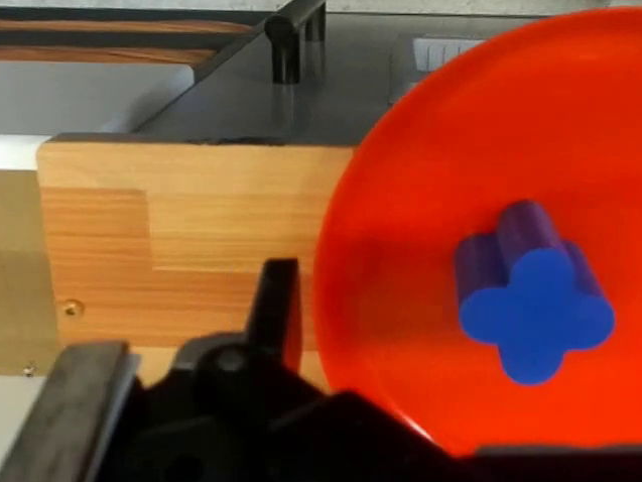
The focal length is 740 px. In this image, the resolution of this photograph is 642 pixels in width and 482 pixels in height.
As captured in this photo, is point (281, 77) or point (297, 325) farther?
point (281, 77)

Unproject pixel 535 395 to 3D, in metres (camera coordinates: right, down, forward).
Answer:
(0.075, 0.054, 0.257)

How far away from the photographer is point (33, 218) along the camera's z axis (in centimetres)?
36.2

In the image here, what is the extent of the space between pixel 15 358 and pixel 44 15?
0.569 m

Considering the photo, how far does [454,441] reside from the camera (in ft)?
0.870

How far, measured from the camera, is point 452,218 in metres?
0.236

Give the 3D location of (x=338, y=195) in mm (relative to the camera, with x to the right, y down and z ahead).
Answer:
(5, -14, 226)

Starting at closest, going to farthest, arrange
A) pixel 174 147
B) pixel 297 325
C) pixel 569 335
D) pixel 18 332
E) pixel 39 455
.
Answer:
pixel 39 455
pixel 297 325
pixel 569 335
pixel 174 147
pixel 18 332

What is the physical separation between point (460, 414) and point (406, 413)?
0.062 feet

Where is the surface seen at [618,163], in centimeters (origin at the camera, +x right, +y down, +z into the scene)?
(9.2, -2.4, 22.2)

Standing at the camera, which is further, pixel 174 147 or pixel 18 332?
pixel 18 332

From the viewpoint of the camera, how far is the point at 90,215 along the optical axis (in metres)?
0.255

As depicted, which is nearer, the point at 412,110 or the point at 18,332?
the point at 412,110

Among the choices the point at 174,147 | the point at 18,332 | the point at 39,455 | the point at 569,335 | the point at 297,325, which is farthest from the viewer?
the point at 18,332

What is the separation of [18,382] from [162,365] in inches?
6.53

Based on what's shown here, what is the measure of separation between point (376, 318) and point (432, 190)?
0.160 feet

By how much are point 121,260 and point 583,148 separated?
6.19 inches

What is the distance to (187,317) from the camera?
264 mm

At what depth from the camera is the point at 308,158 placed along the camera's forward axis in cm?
23.9

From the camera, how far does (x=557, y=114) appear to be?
219 mm

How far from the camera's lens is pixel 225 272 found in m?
0.256

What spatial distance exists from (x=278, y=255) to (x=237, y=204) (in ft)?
0.073

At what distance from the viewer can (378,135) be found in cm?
21.9
